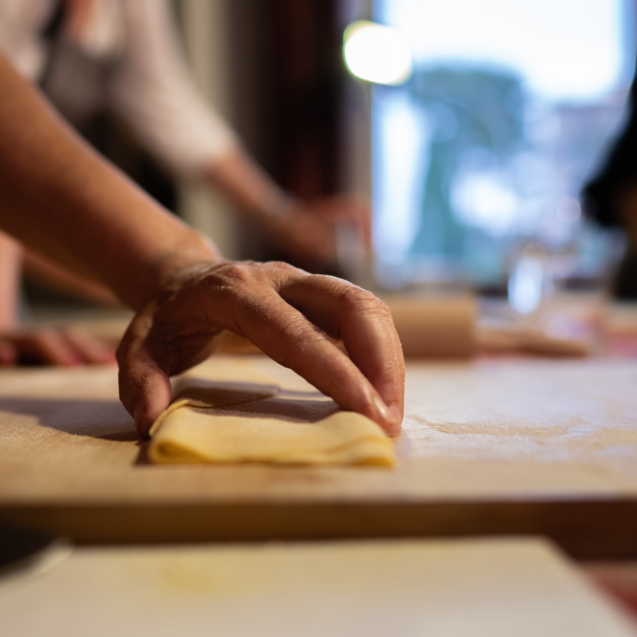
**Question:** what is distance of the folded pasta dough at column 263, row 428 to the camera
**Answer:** Looks like 16.6 in.

